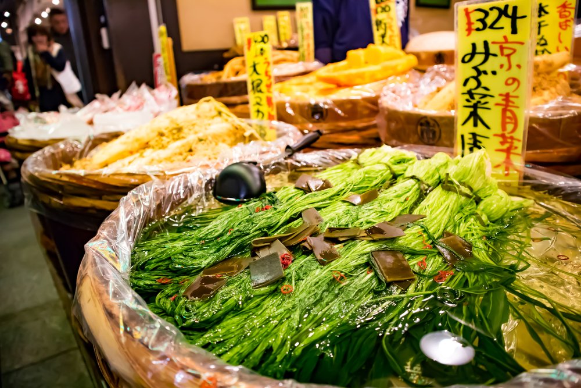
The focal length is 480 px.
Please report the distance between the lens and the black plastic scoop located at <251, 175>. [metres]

0.833 m

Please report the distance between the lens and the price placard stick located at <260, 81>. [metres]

1.219 m

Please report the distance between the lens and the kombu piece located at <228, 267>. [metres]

0.626 m

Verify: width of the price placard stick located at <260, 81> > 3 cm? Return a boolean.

true

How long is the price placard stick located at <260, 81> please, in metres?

0.269 m

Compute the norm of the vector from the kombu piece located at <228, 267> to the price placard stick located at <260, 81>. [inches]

27.7 in

